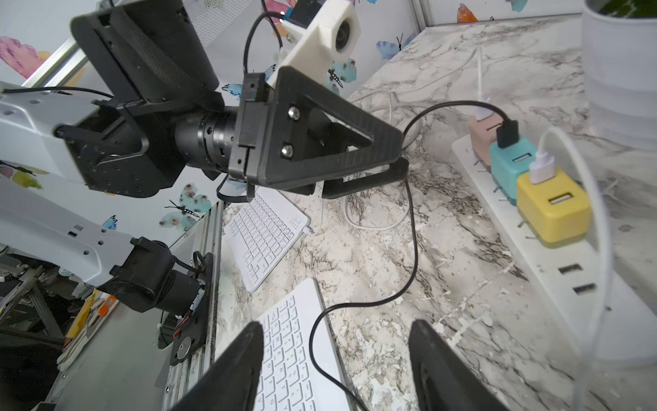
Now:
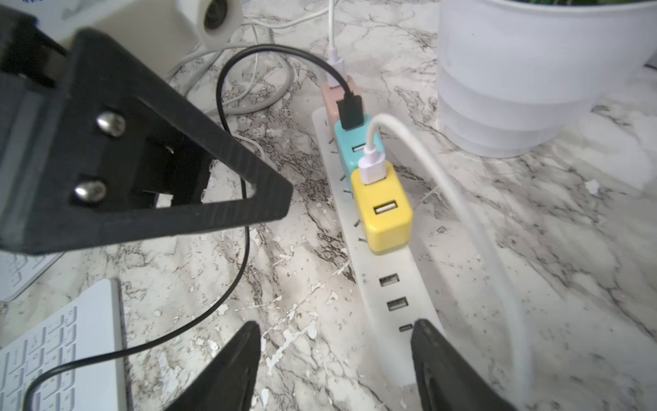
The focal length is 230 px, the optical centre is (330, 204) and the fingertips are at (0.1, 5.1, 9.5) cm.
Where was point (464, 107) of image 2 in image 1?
[630, 108]
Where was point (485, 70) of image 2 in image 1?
[650, 71]
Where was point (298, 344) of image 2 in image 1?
[475, 329]
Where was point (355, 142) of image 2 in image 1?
[515, 155]
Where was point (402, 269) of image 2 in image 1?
[584, 259]
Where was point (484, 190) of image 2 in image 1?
out of view
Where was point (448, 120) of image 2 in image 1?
[610, 123]
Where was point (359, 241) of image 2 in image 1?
[526, 239]
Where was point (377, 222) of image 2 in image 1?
[555, 210]
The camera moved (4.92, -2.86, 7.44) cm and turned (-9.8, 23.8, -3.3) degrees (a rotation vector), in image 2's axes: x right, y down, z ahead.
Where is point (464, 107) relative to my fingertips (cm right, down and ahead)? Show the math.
Same point in image 1: (630, 108)
Lens distortion: small
Corrected for the turn = (630, 108) rotated by (9.8, -23.8, 3.3) degrees = (470, 110)
Disparity in x = 470 - 464 = 6 px, too small to triangulate
Depth ≈ 16.9 cm
Right of the camera ≈ 9.9 cm
Down from the camera ≈ -6.6 cm
Offset = (right, down, depth) - fingertips = (9.9, -6.6, 16.9) - (0.1, 5.1, 9.5) = (9.8, -11.7, 7.4) cm
Is that point where the fingertips would close? no
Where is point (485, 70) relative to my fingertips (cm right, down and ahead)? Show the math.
Same point in image 1: (650, 71)
Lens distortion: small, but non-square pixels can throw off triangulation
Depth ≈ 13.8 cm
Right of the camera ≈ 9.4 cm
Down from the camera ≈ -7.5 cm
Offset = (right, down, depth) - fingertips = (9.4, -7.5, 13.8) - (0.1, 5.1, 9.5) = (9.3, -12.6, 4.3) cm
Is that point where the fingertips would close? no
